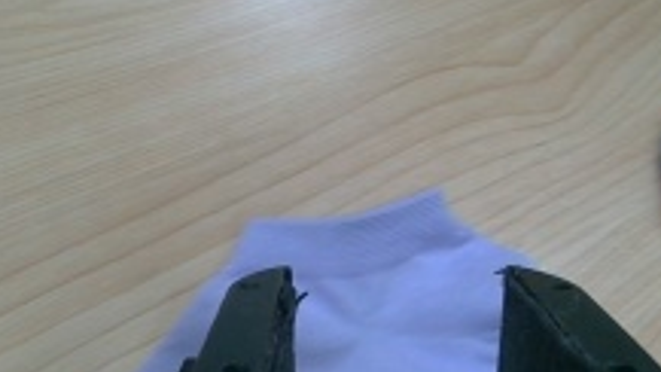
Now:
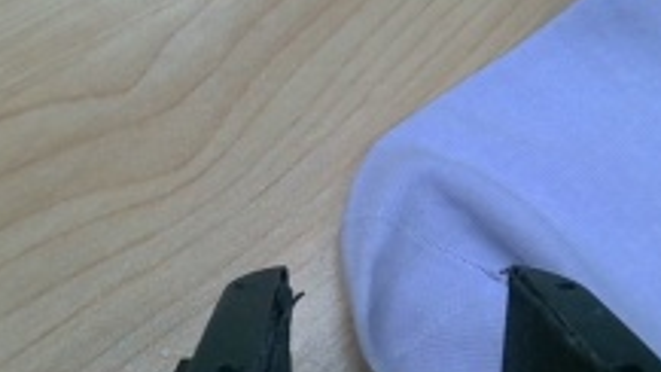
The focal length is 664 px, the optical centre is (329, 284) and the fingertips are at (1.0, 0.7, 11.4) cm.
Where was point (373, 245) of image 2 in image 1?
out of view
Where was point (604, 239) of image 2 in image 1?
out of view
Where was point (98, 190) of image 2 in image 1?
[509, 115]
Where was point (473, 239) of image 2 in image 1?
out of view
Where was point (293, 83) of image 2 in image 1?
[617, 75]
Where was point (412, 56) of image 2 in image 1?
out of view
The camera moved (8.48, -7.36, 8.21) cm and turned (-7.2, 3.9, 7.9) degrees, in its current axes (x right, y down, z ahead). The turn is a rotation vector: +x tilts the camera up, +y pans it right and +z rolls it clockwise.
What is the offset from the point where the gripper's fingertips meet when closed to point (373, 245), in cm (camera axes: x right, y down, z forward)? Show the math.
Same point in image 1: out of view, so can't triangulate
Depth by eye ~ 12.2 cm
Right of the camera = (x - centre x) * depth / focal length = (373 - 329) * 12.2 / 664 = 0.8 cm
Down from the camera = (y - centre y) * depth / focal length = (245 - 284) * 12.2 / 664 = -0.7 cm
Offset = (right, down, depth) - fingertips = (0.8, -0.7, 12.2) - (1.0, 0.7, 11.4) = (-0.2, -1.4, 0.8) cm
Between the fingers? maybe
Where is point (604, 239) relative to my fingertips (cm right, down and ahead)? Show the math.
Same point in image 1: out of view, so can't triangulate
Depth by eye ~ 13.9 cm
Right of the camera = (x - centre x) * depth / focal length = (604 - 329) * 13.9 / 664 = 5.8 cm
Down from the camera = (y - centre y) * depth / focal length = (239 - 284) * 13.9 / 664 = -0.9 cm
Offset = (right, down, depth) - fingertips = (5.8, -0.9, 13.9) - (1.0, 0.7, 11.4) = (4.8, -1.6, 2.5) cm
Between the fingers? no
